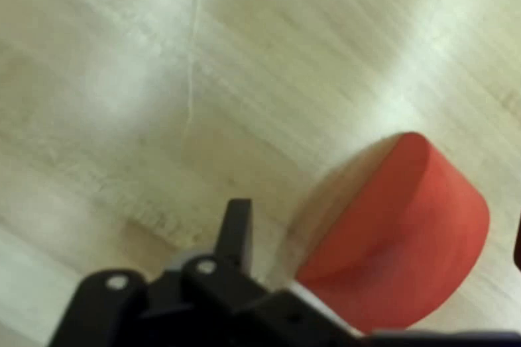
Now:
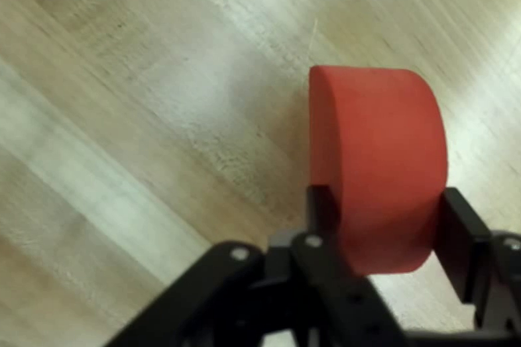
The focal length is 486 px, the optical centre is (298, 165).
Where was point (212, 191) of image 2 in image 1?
[90, 220]
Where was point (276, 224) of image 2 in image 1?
[178, 247]
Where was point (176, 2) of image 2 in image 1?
out of view
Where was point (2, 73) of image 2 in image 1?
out of view
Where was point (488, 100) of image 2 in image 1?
[410, 75]
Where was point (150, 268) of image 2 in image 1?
[17, 329]
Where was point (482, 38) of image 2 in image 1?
[395, 4]
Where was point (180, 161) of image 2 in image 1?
[41, 187]
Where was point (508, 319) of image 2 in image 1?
on the gripper
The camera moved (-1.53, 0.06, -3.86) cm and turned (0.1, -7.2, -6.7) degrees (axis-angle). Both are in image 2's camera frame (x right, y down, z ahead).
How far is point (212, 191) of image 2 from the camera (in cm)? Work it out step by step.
In image 1: (90, 220)
Lens distortion: small
Without the rotation = (90, 220) rotated by (-0.1, 7.2, 6.7) degrees = (154, 198)
Parallax in x = 154 - 212 = -58 px
Pixels from centre = 154 - 298 = -144 px
Depth = (focal length × move right - pixels from centre × move ahead) / parallax = (486 × (-1.53) - (-144) × (-3.86)) / (-58) = (-743.58 - 555.84) / (-58) = -1299.42 / (-58) = 22.4 cm
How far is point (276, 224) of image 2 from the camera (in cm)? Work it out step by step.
In image 1: (178, 247)
Lens distortion: small
Without the rotation = (178, 247) rotated by (-0.1, 7.2, 6.7) degrees = (233, 235)
Parallax in x = 233 - 276 = -43 px
Pixels from centre = 233 - 298 = -65 px
Depth = (focal length × move right - pixels from centre × move ahead) / parallax = (486 × (-1.53) - (-65) × (-3.86)) / (-43) = (-743.58 - 250.9) / (-43) = -994.48 / (-43) = 23.1 cm
